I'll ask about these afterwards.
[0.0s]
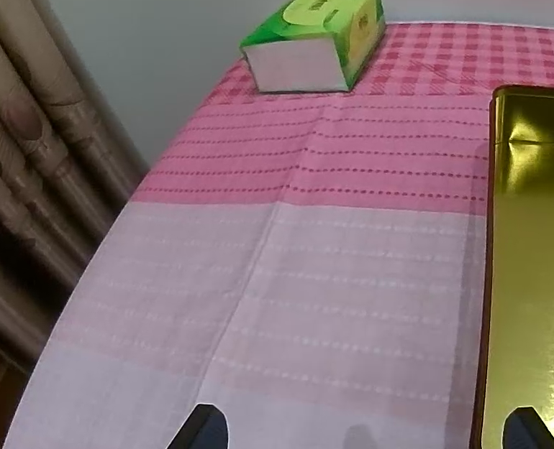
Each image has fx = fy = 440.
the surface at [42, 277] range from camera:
70.3 centimetres
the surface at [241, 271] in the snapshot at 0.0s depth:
27.3 centimetres
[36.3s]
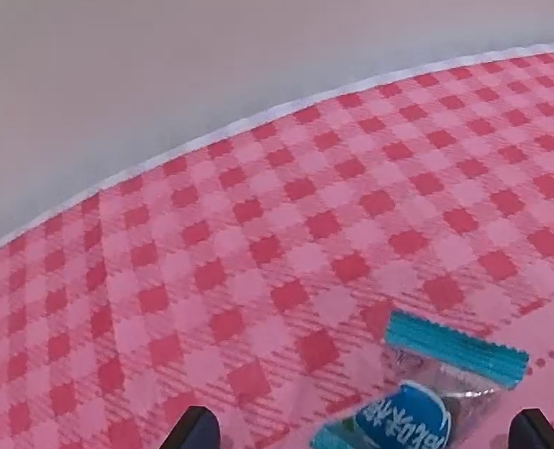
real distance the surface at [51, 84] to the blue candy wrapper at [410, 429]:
22.1 centimetres
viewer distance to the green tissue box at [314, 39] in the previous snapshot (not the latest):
35.5 centimetres
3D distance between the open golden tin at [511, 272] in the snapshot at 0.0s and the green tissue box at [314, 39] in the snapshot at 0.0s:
25.3 centimetres
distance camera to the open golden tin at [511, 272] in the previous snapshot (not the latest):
20.7 centimetres
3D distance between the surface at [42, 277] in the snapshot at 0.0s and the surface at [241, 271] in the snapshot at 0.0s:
58.9 centimetres
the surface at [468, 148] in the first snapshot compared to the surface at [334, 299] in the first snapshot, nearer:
the surface at [334, 299] in the first snapshot
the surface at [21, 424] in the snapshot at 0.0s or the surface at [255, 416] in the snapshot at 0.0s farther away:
the surface at [21, 424] in the snapshot at 0.0s
